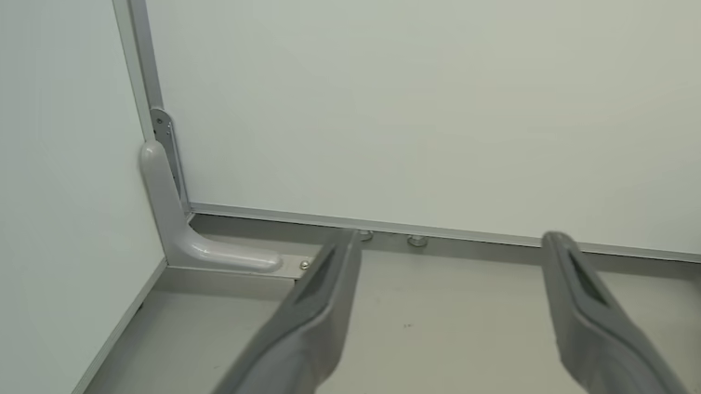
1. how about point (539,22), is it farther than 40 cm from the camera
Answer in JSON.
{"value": true}
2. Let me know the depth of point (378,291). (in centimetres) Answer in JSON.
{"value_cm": 72.7}
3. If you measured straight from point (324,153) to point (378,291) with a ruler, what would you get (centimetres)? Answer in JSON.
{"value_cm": 24.2}
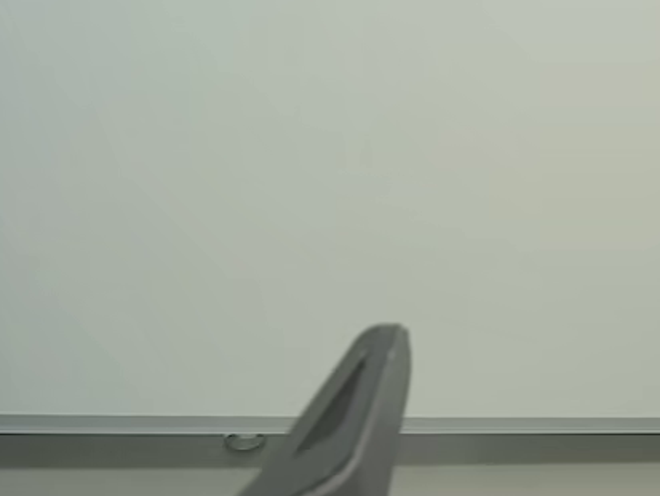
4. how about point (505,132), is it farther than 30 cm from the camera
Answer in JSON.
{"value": true}
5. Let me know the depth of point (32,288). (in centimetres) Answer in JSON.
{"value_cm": 73.7}
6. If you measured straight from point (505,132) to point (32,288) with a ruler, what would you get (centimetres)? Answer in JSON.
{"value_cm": 41.6}
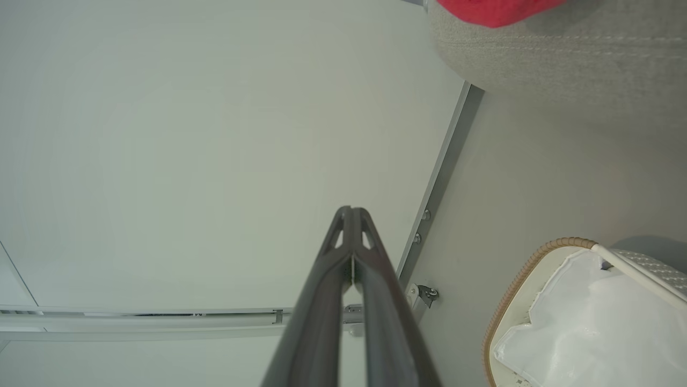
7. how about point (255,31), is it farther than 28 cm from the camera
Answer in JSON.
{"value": true}
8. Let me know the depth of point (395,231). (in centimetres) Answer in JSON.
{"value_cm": 91.0}
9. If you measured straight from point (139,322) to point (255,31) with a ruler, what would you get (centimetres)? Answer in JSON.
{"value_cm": 91.8}
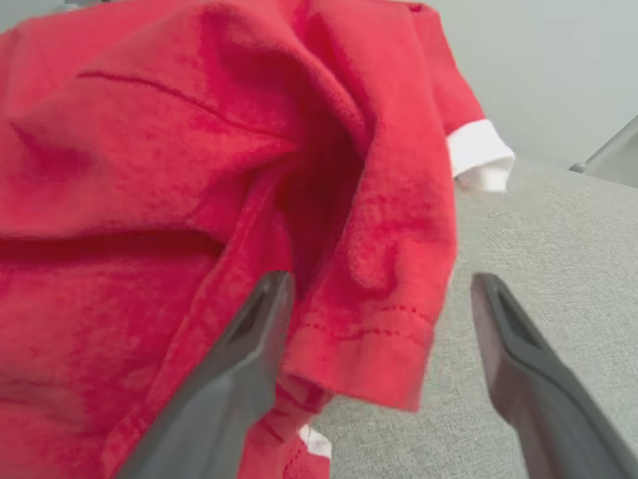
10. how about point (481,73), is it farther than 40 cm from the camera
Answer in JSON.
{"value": true}
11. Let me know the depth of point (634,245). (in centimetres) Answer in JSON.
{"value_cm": 42.5}
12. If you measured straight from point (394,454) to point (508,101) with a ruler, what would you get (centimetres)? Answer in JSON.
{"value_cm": 77.6}
